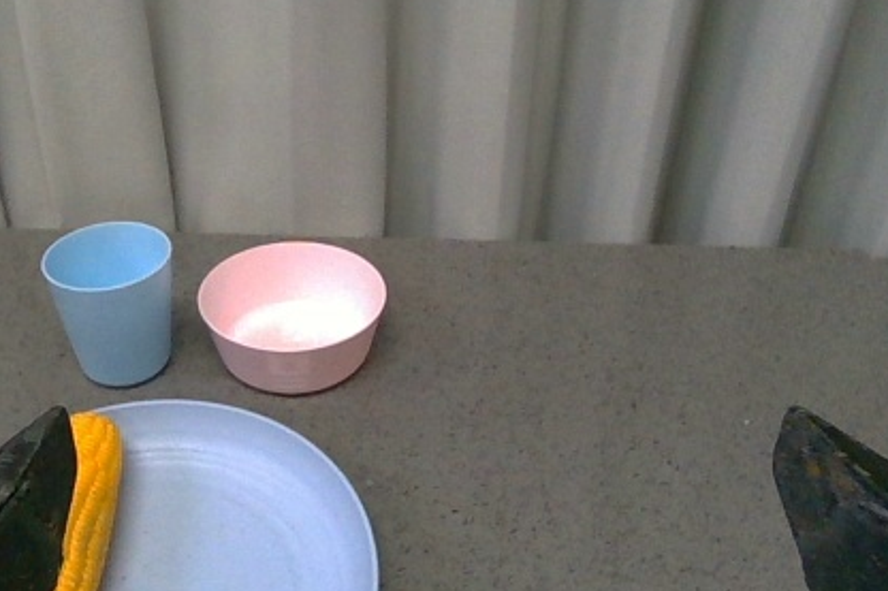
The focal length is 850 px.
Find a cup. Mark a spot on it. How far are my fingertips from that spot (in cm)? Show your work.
Where the fingertips would meet: at (405, 429), depth ≈ 10.0 cm
Cup: at (107, 269), depth ≈ 54.6 cm
Ahead = object depth − fingertip depth = 54.6 − 10.0 = 44.6 cm
Right of the fingertips ≈ -15.6 cm
Down from the fingertips ≈ -0.2 cm
Total distance = √(ahead² + right² + down²) = √(44.6² + (-15.6)² + (-0.2)²) = 47.2 cm
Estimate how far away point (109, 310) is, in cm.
49.2
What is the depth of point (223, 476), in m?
0.455
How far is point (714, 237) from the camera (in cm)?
69.1
